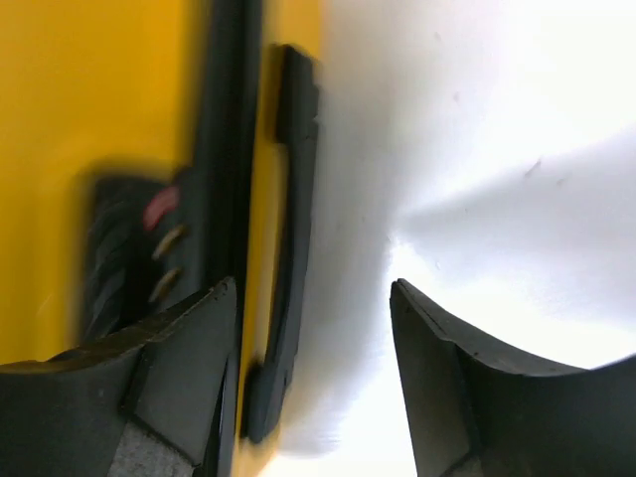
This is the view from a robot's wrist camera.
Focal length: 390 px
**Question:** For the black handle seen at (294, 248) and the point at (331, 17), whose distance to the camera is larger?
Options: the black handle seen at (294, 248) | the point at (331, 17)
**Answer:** the point at (331, 17)

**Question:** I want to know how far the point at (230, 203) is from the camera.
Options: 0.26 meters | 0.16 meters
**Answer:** 0.16 meters

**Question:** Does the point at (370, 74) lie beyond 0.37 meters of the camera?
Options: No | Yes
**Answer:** No

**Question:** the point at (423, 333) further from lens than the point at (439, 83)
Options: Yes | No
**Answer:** No

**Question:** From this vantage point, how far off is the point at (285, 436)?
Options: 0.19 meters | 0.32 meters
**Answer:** 0.32 meters

